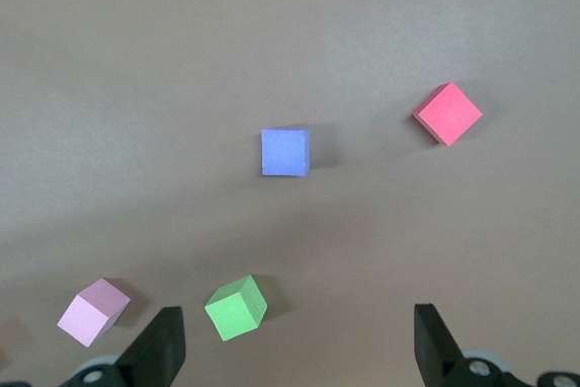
If someone pokes the right side of the pink block located at [446, 112] from the camera's perspective, does it slide farther or closer with respect to the green block located at [237, 307]?
Closer.
If a robot misplaced the light blue block located at [284, 146] onto the pink block located at [446, 112]'s location, which direction in the image fixes it, right or left?
Left.
